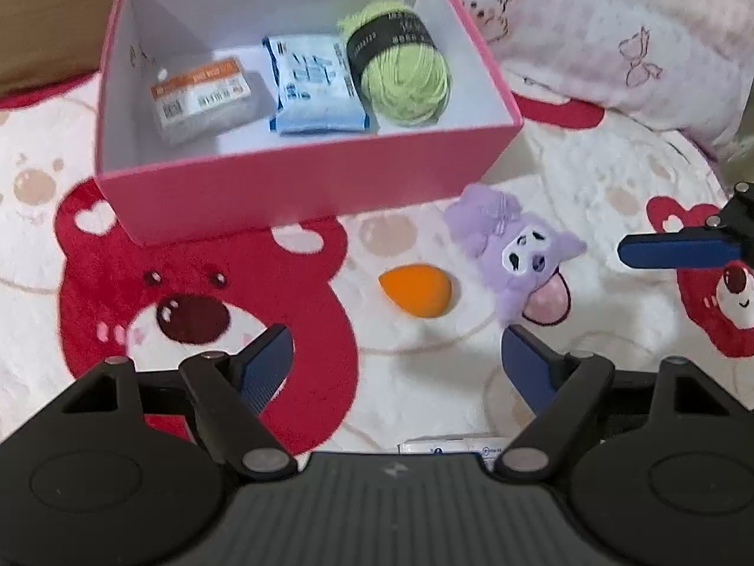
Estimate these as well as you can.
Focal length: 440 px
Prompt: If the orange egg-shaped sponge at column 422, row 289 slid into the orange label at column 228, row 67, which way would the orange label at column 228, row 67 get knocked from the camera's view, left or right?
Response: left

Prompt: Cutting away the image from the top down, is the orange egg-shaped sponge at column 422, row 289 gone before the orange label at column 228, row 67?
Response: no

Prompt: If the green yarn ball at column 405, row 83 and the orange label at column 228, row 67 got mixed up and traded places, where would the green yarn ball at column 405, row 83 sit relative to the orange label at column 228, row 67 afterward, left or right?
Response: left

